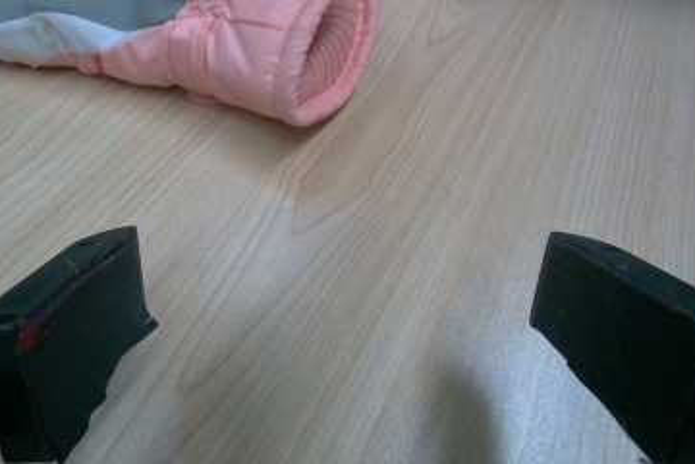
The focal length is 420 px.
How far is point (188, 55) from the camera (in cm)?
15.5
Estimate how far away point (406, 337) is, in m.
0.114
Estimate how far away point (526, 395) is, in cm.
10.4
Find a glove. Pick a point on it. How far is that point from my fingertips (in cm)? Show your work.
Where the fingertips would meet: pixel (337, 256), depth ≈ 11.2 cm
Glove: pixel (263, 55), depth ≈ 14.0 cm
Forward = object depth - fingertip depth = 14.0 - 11.2 = 2.8 cm
Right of the fingertips ≈ -2.2 cm
Down from the fingertips ≈ -6.6 cm
Distance = √(forward² + right² + down²) = √(2.8² + (-2.2)² + (-6.6)²) = 7.5 cm
